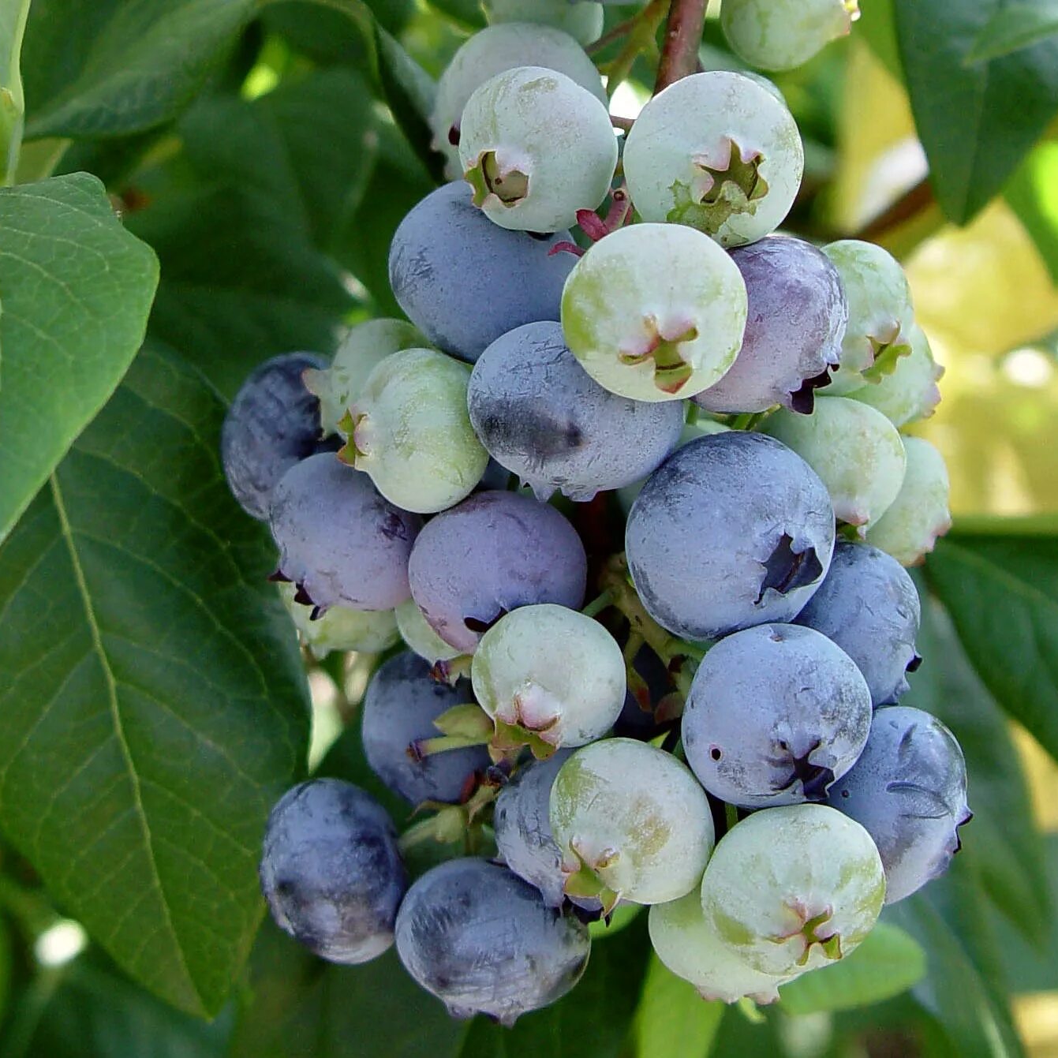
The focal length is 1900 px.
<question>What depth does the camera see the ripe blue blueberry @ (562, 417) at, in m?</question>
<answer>0.136 m</answer>
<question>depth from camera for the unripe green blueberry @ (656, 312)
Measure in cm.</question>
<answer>12.8 cm</answer>
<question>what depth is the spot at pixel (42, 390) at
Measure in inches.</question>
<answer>5.1 in</answer>
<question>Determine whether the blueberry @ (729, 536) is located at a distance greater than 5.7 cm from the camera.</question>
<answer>Yes</answer>
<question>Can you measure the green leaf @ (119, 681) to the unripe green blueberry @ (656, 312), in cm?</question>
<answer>7.0 cm</answer>
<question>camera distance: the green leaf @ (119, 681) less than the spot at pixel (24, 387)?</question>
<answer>No</answer>
